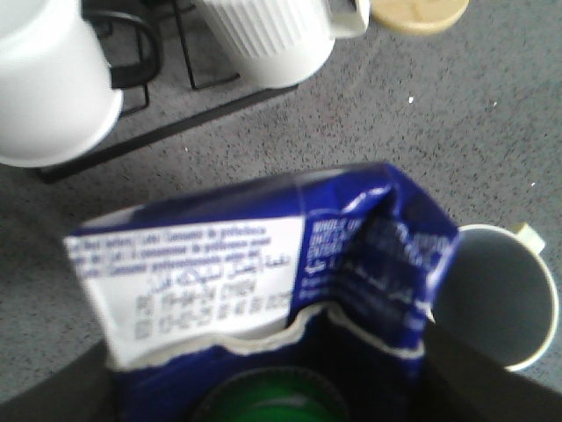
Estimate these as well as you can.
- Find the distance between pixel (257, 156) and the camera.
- approx. 14.5 in
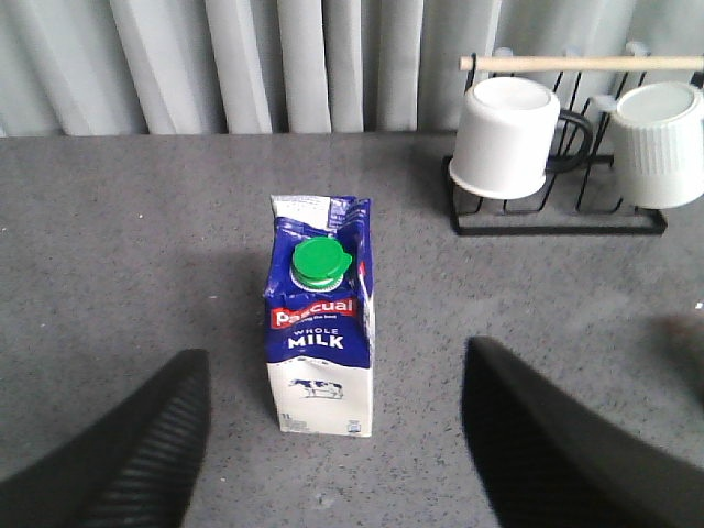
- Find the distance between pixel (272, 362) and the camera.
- approx. 14.4 in
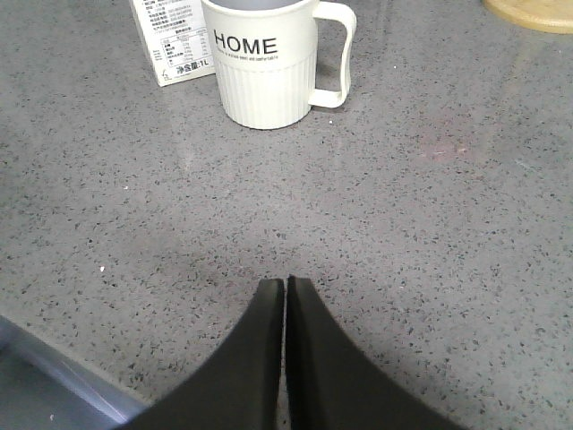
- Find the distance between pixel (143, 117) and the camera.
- approx. 14.0 in
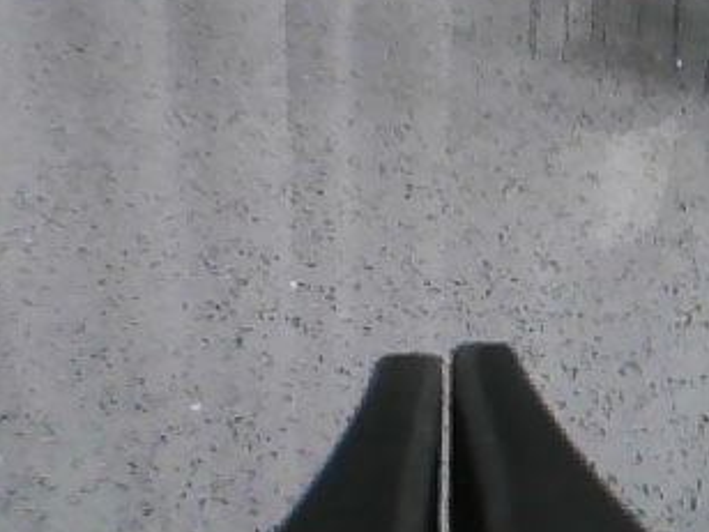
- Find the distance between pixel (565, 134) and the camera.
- approx. 16.3 in
